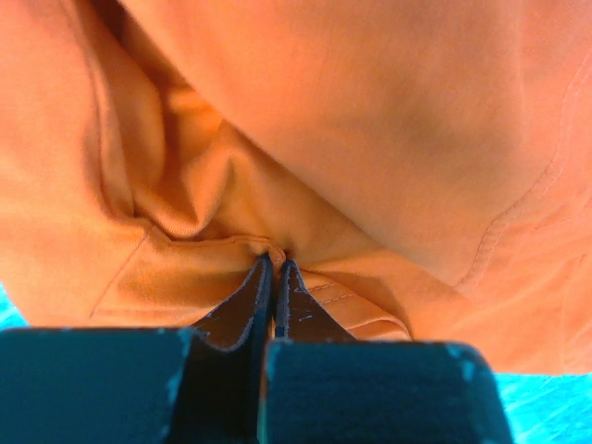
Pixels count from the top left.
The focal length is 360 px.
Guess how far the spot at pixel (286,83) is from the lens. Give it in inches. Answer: It's roughly 4 inches from the lens.
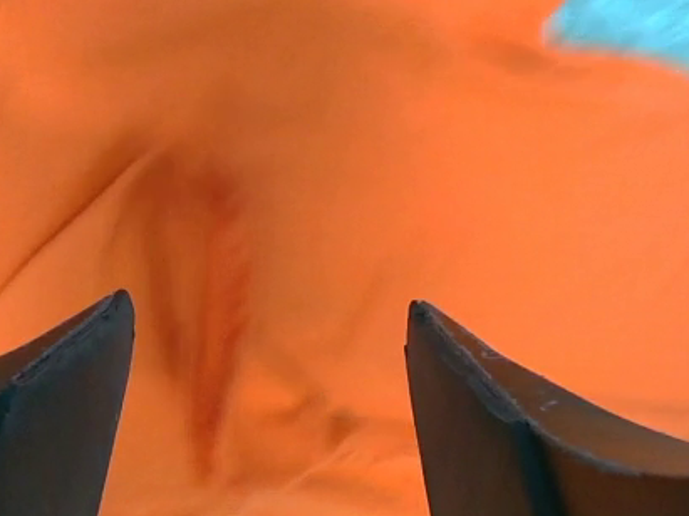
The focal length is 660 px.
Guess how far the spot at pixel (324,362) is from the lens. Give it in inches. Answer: It's roughly 12 inches from the lens.
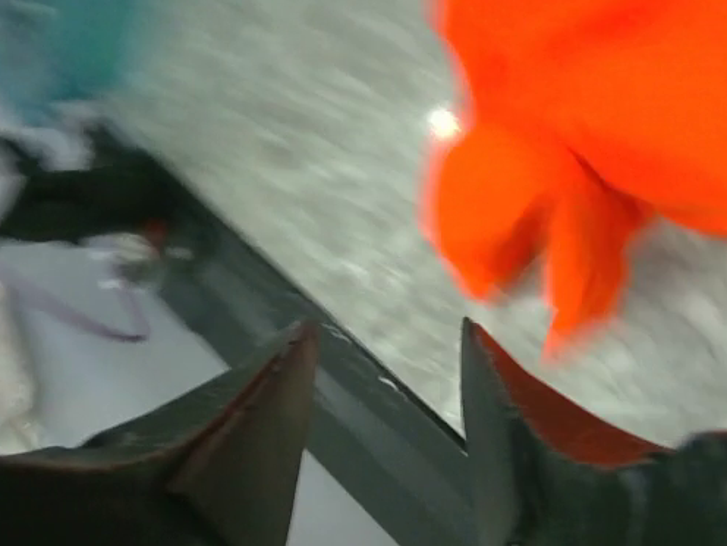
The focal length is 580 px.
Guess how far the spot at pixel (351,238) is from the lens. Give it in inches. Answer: It's roughly 17 inches from the lens.
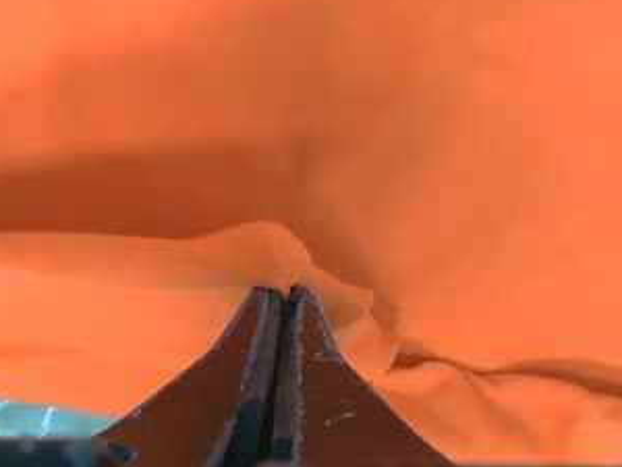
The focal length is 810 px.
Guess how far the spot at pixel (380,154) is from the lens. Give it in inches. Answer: It's roughly 11 inches from the lens.
